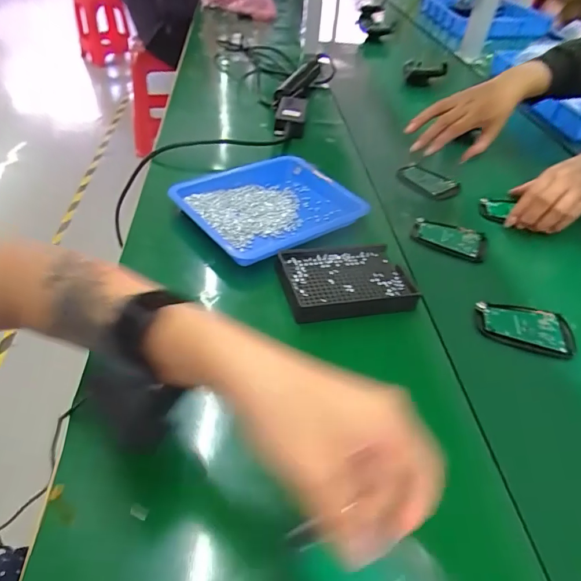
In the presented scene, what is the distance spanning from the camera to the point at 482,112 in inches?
26.33

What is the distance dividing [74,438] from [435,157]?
0.646 meters

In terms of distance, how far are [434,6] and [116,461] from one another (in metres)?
1.908

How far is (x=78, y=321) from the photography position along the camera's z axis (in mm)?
254

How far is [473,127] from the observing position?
68.6 centimetres

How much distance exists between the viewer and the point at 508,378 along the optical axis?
1.833 feet

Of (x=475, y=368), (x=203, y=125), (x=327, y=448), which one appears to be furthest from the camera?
(x=203, y=125)

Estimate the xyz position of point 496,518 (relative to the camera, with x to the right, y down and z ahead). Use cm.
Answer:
(28.0, 31.3, 56.4)

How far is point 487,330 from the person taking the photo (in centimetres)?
45.5

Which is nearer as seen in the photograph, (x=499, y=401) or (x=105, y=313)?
(x=105, y=313)

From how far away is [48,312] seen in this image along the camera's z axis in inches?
10.32

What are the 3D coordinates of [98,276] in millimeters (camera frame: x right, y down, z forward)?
(-122, -8, 256)

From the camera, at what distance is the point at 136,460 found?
1.170 feet

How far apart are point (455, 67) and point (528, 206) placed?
0.664 metres

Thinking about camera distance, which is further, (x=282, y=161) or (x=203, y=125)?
(x=203, y=125)

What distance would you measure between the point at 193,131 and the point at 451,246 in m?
0.590

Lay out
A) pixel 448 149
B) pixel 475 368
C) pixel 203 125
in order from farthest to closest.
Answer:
pixel 203 125 > pixel 448 149 > pixel 475 368

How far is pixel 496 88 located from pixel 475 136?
68 millimetres

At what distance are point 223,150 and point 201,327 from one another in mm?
513

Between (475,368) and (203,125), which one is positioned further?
(203,125)

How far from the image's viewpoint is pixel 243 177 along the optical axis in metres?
0.596

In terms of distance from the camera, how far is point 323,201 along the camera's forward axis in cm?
59.5

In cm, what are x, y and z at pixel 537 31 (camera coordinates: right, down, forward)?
(82.5, -86.6, 151.8)
